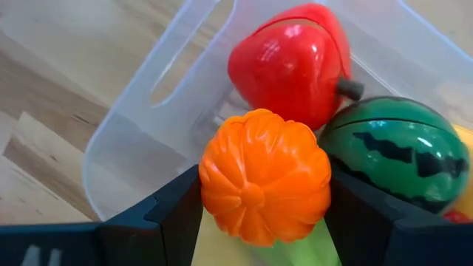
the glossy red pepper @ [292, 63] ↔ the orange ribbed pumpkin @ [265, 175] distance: 0.05 metres
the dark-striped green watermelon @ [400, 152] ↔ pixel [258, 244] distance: 0.06 metres
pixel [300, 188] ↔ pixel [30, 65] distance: 0.23 metres
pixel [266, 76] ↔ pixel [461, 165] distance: 0.08 metres
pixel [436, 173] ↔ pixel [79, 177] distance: 0.23 metres
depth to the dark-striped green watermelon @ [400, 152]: 0.09 metres
